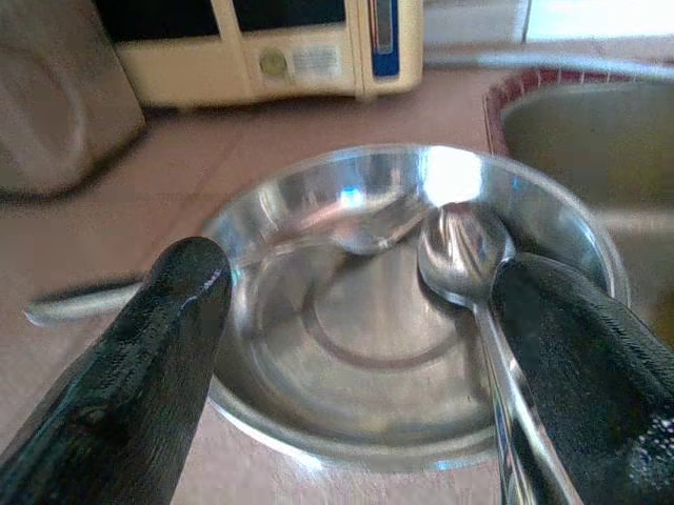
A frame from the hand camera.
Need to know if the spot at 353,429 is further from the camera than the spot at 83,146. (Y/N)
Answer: N
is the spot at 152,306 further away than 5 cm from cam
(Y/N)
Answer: Y
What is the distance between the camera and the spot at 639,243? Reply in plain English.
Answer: I'd say 38.8 cm.
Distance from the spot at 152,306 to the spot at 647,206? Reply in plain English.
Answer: 44.8 cm or so.
